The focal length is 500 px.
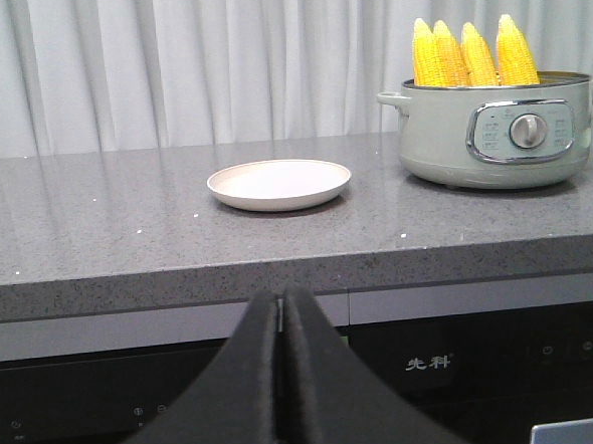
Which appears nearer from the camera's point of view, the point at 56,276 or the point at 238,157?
the point at 56,276

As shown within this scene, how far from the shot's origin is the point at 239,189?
2.314 ft

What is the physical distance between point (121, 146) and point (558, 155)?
0.843 m

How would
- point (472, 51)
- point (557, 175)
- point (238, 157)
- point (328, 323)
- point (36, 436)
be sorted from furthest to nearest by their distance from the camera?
point (238, 157), point (472, 51), point (557, 175), point (36, 436), point (328, 323)

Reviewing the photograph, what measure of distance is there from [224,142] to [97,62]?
0.311 metres

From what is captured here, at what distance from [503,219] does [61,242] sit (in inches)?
19.73

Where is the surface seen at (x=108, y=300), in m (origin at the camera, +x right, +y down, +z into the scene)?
(-0.186, 0.078, 0.491)

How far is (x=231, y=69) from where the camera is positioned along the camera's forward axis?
103.0 centimetres

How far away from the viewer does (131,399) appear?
53.8 centimetres

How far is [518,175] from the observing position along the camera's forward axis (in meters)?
0.616

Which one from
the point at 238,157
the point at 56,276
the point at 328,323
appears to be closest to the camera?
the point at 328,323

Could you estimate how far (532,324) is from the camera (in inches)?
22.35

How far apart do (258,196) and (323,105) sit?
1.623 ft

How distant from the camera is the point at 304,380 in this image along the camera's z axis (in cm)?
8.2

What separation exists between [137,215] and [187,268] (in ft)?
0.648

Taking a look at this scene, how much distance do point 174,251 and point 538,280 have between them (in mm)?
386

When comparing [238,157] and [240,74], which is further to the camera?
[240,74]

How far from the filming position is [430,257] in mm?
512

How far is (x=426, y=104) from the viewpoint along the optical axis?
2.122ft

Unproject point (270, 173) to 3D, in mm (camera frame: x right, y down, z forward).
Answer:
(-39, -75, 758)

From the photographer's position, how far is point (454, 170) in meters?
0.638

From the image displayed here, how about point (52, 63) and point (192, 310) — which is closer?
point (192, 310)

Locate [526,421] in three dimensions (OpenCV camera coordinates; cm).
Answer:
(27.0, 23.4, 61.3)
